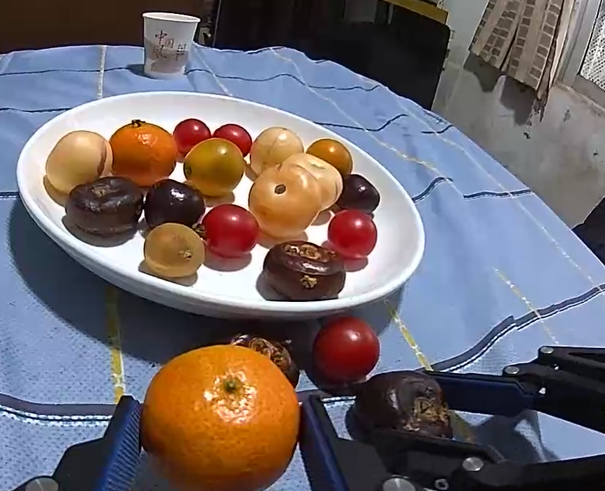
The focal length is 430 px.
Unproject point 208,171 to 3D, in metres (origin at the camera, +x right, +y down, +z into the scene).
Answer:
(-0.056, -0.045, 0.255)

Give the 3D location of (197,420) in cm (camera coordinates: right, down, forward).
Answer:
(-2.5, 4.3, 9.7)

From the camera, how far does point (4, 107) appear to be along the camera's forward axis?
1.109ft

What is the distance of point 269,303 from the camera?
167 millimetres

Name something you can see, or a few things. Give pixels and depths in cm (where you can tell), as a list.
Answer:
- printed paper cup [170, 44]: 47.1 cm
- mandarin [220, 420]: 9.8 cm
- white fruit plate [398, 260]

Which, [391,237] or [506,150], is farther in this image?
[506,150]

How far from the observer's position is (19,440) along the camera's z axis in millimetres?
118

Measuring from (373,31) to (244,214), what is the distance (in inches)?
59.51

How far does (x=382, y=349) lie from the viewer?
0.222m

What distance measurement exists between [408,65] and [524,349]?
162.1 cm

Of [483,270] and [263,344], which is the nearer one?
[263,344]

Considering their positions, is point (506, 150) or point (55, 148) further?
point (506, 150)

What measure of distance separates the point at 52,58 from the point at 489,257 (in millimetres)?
588

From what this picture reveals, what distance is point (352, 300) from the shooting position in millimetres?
186

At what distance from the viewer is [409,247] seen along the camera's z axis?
25.5cm

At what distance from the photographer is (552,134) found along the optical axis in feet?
4.568

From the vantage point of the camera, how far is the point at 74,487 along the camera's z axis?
0.065 m

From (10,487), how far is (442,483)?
150mm
